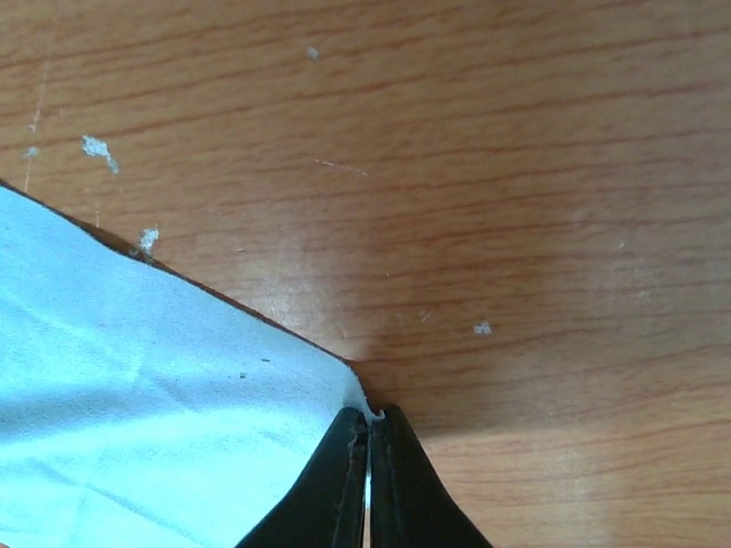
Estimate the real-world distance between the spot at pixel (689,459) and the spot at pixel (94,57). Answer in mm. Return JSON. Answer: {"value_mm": 129}
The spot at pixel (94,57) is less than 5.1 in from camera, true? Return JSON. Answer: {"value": true}
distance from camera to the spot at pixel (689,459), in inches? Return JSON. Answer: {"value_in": 3}
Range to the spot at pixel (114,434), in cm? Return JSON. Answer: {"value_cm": 11}
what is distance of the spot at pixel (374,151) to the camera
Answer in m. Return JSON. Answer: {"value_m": 0.07}
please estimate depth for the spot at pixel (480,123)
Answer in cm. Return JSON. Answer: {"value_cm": 7}
